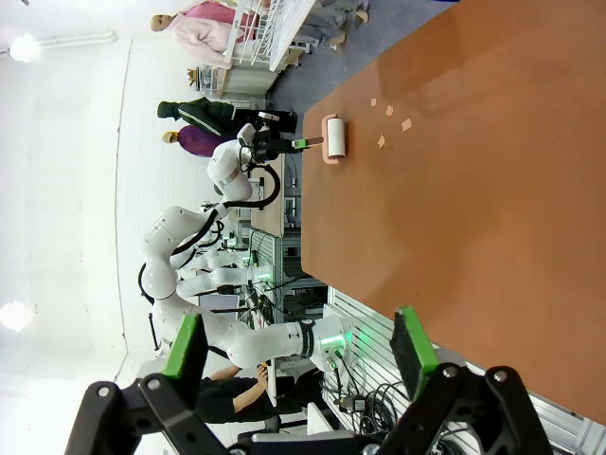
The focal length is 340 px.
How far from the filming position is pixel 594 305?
0.933 feet

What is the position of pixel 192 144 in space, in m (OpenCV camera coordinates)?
(-1.061, -0.857, 3.090)

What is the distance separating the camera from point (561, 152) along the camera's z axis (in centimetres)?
32.9

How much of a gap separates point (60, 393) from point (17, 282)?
1.467m

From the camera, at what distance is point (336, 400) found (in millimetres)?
1137

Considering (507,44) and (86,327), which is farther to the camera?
(86,327)

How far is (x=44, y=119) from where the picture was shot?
312.3cm

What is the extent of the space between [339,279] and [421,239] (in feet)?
1.428

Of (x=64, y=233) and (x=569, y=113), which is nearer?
(x=569, y=113)

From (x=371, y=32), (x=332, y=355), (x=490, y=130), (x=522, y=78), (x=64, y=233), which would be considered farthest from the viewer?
(x=64, y=233)

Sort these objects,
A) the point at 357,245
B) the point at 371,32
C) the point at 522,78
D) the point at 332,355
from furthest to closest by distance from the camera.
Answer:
1. the point at 371,32
2. the point at 332,355
3. the point at 357,245
4. the point at 522,78

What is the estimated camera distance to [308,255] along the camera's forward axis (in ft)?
4.365

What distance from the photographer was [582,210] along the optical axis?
30.5 centimetres

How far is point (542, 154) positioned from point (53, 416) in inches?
154.98

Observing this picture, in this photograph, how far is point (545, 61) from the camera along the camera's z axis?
328 mm

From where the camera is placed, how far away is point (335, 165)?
105.9cm

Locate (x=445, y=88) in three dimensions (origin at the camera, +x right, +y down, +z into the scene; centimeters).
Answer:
(25.6, -26.3, 54.5)

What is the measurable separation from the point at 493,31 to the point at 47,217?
431.3cm

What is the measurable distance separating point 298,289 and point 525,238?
2.346 meters

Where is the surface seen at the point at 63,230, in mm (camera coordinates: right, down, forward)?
(-2763, -39, 3279)

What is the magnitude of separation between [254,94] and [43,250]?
3.296 meters

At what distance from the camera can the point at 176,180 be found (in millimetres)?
3650

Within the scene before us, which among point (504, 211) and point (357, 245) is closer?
point (504, 211)
